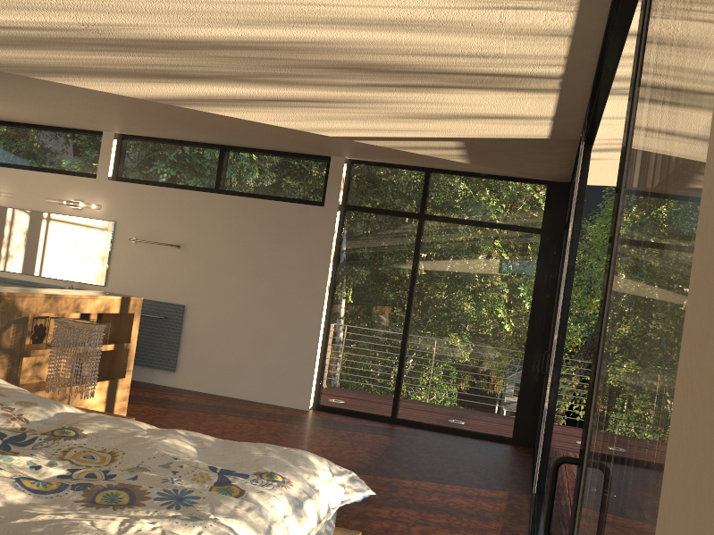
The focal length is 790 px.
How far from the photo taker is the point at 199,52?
3.63 metres

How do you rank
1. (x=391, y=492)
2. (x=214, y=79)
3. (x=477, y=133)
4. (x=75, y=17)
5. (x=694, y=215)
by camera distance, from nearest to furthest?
1. (x=694, y=215)
2. (x=75, y=17)
3. (x=214, y=79)
4. (x=391, y=492)
5. (x=477, y=133)

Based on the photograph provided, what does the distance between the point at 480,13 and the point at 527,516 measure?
3.08 metres

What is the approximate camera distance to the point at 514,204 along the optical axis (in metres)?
7.39

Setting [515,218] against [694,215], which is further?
[515,218]

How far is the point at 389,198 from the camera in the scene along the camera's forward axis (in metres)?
7.67

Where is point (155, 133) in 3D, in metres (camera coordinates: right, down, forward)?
(-1.90, -1.26, 7.56)

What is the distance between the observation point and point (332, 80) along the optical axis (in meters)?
4.07

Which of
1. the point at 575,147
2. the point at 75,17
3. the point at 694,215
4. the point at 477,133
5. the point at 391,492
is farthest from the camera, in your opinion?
the point at 575,147

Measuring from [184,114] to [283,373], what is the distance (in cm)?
333

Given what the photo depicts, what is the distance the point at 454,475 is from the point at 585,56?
321 centimetres

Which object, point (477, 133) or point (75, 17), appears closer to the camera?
point (75, 17)

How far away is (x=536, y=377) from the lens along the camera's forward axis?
7.25 metres

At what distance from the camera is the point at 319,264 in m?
7.68

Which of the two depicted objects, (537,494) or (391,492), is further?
(537,494)

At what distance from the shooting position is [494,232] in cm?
742

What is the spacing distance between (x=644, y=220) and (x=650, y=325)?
0.75ft

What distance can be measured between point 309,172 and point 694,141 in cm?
723

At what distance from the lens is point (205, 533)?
6.62ft

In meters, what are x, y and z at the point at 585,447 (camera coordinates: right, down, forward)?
(0.41, 0.33, 1.41)

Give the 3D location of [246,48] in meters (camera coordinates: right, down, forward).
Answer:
(-0.49, -0.98, 3.57)

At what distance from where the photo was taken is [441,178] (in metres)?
7.56

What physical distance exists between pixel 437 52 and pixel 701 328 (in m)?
3.38
